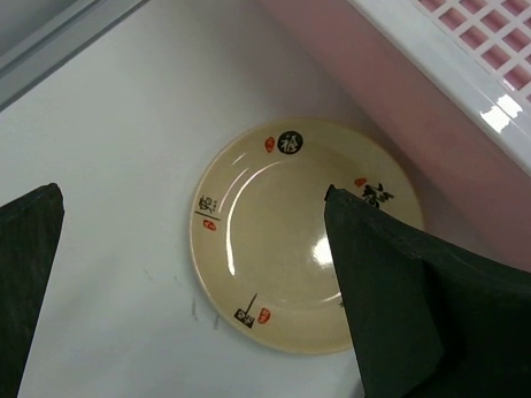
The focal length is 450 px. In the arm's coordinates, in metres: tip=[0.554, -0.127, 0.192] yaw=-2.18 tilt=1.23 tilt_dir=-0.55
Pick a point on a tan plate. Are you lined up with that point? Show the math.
Tan plate: pixel (261, 254)
Where the gripper would land if lowered straight down: (243, 254)
Gap right in the image ≈ 0.012 m
Gap up in the image ≈ 0.000 m
Image right, in the arm's axes = (cos(yaw), sin(yaw)) = (cos(-2.18), sin(-2.18)) = (-0.572, -0.820)
Image up, in the arm's axes = (-sin(yaw), cos(yaw)) = (0.820, -0.572)
Move = gap right × image right + gap up × image up = 0.012 × (-0.572, -0.820) + 0.000 × (0.820, -0.572) = (-0.007, -0.010) m
Target = tip + move = (0.554, -0.127) + (-0.007, -0.010) = (0.547, -0.137) m
Length of the move = √((-0.007)² + (-0.010)²) = 0.012 m
Lined up (within 0.02 m)? 0.012 < 0.02, so yes
